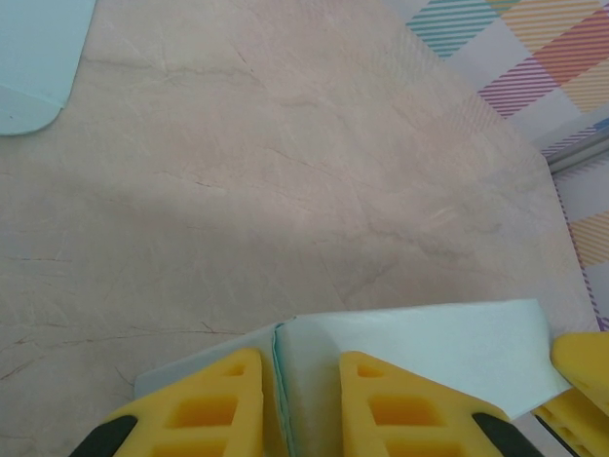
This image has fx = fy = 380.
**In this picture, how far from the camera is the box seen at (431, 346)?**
116 mm

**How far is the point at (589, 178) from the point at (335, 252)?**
665 mm

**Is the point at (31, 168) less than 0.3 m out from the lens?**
yes

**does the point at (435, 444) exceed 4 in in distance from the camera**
no

